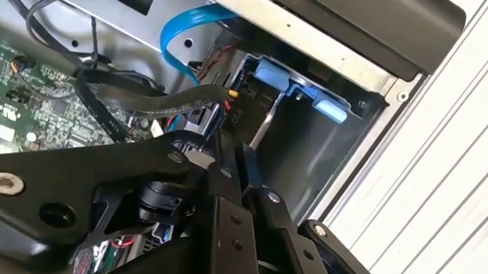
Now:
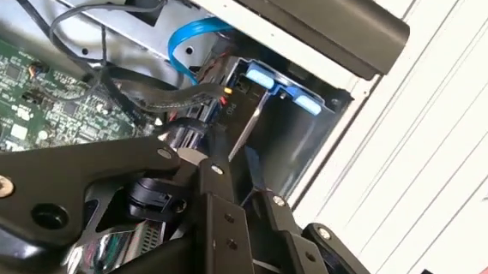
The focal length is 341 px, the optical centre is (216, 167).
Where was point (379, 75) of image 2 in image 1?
[422, 75]
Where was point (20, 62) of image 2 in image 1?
[2, 56]
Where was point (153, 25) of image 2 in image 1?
[145, 13]
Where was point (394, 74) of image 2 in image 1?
hidden
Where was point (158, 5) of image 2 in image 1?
out of view
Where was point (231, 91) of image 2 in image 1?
[236, 94]
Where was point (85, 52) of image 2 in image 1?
[75, 45]
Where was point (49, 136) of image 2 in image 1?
[38, 138]
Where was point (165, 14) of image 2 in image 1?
[160, 0]
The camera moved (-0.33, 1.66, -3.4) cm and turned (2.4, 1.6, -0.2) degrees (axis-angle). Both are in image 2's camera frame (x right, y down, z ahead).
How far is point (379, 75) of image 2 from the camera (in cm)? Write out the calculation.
In image 1: (422, 75)
Lens distortion: small
With the camera's turn undone = (422, 75) rotated by (-2.4, -1.6, 0.2) degrees = (407, 92)
Disparity in x = 407 - 379 = 28 px
Pixels from centre = 407 - 216 = 191 px
Depth = (focal length × move right - pixels from centre × move ahead) / disparity = (341 × (-0.33) - 191 × (-3.4)) / 28 = (-112.53 - (-649.4)) / 28 = 536.87 / 28 = 19.2 cm
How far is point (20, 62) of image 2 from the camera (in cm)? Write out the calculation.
In image 1: (2, 56)
Lens distortion: small
With the camera's turn undone = (2, 56) rotated by (-2.4, -1.6, 0.2) degrees = (-8, 69)
Disparity in x = -8 - 20 = -28 px
Pixels from centre = -8 - 216 = -224 px
Depth = (focal length × move right - pixels from centre × move ahead) / disparity = (341 × (-0.33) - (-224) × (-3.4)) / (-28) = (-112.53 - 761.6) / (-28) = -874.13 / (-28) = 31.2 cm
